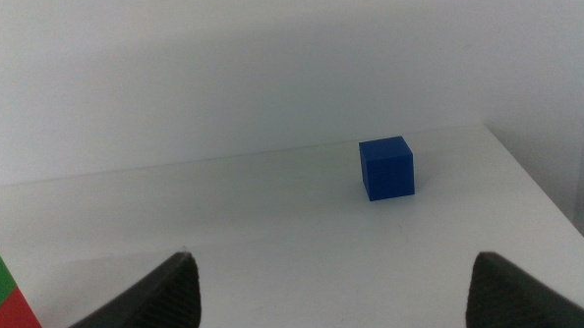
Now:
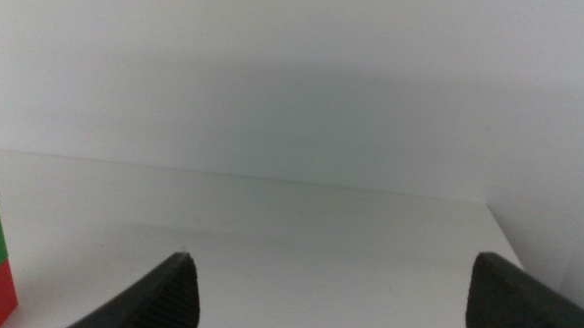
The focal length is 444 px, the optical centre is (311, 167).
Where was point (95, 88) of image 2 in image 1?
[69, 104]
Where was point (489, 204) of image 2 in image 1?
[486, 122]
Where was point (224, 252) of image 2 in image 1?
[232, 231]
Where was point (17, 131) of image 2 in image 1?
[6, 165]
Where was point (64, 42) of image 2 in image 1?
[24, 66]
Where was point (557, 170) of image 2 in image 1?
[548, 70]
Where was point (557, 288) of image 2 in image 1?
[573, 188]
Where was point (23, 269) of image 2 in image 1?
[40, 294]
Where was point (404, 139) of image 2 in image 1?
[386, 78]
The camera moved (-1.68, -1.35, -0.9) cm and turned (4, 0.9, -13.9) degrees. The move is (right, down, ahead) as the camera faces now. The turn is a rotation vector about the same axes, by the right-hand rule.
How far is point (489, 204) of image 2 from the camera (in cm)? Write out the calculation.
Same point in image 1: (486, 122)
Lens distortion: small
With the camera's turn undone = (486, 122) rotated by (-4, -0.9, 13.9) degrees = (480, 195)
Parallax in x = 480 - 489 = -9 px, too small to triangulate
Depth ~ 66.0 cm
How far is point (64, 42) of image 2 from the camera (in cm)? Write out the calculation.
Same point in image 1: (24, 66)
Lens distortion: small
With the camera's turn undone = (24, 66) rotated by (-4, -0.9, 13.9) degrees = (48, 31)
Parallax in x = 48 - 64 = -16 px
Pixels from centre = 48 - 311 = -263 px
Depth = (focal length * move right - pixels from centre * move ahead) / parallax = (444 * (-1.68) - (-263) * (-0.9)) / (-16) = (-745.92 - 236.7) / (-16) = -982.62 / (-16) = 61.4 cm
